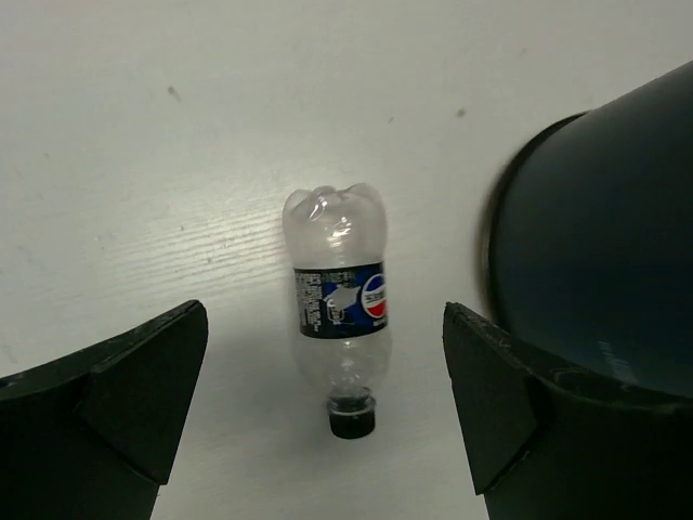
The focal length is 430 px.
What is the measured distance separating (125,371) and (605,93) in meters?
0.399

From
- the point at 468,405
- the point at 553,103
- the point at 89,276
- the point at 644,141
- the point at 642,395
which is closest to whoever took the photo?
the point at 642,395

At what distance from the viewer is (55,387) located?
2.90 inches

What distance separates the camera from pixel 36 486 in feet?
0.227

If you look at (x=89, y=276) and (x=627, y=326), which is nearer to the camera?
(x=627, y=326)

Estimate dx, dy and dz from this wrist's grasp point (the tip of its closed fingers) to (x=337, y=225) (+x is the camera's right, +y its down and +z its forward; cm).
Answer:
(0.5, -3.8, 9.2)

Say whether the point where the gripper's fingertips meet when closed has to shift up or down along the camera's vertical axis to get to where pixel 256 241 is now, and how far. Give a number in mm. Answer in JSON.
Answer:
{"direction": "up", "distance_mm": 32}

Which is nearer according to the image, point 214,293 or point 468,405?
point 468,405

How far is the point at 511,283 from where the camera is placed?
281 millimetres

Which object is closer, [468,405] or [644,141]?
[468,405]

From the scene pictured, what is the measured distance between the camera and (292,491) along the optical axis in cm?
28.6

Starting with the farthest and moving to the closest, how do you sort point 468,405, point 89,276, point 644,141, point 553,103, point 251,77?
point 553,103 > point 251,77 > point 89,276 > point 644,141 > point 468,405

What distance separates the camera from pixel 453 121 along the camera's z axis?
319mm

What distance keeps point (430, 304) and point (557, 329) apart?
90 millimetres

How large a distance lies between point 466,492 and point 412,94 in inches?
11.57

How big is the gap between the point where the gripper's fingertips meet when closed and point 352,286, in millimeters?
94

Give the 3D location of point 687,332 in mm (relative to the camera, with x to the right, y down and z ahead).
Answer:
(136, 26, 164)

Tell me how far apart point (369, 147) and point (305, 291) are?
0.400 ft

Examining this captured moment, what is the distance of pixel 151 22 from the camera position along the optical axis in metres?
0.285

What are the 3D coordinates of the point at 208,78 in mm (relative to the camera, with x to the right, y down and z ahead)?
(-89, -127, 290)

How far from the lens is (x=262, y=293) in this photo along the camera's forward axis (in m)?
0.289

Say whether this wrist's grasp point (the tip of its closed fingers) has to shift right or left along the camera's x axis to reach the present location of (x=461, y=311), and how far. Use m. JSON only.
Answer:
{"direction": "right", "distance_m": 0.044}

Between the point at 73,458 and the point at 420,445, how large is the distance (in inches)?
10.53

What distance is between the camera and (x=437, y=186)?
314 millimetres

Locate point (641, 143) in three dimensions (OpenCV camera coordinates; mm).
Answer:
(137, -54, 190)

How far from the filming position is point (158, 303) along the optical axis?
27.7 centimetres
